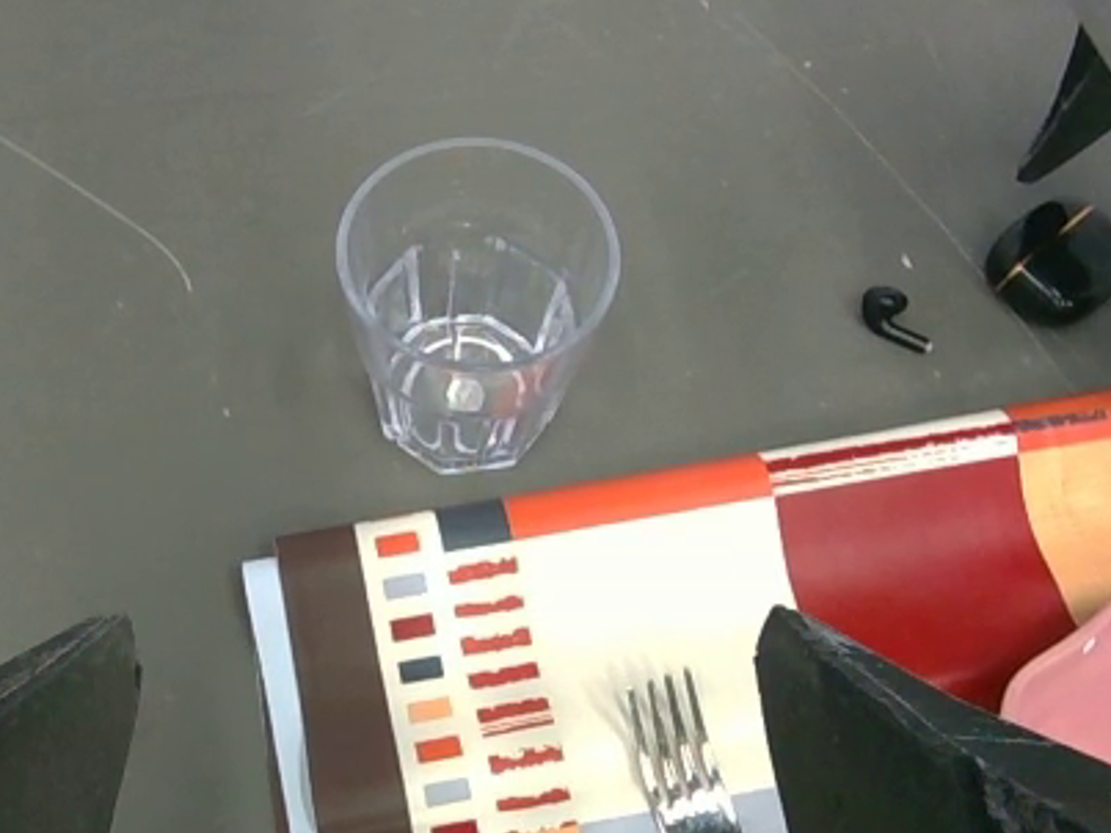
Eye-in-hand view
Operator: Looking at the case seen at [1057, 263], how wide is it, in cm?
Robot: About 5 cm
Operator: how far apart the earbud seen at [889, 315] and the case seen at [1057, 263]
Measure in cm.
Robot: About 7 cm
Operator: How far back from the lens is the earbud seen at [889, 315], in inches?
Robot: About 16 in
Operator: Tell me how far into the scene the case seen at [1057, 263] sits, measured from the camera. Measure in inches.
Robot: About 16 in
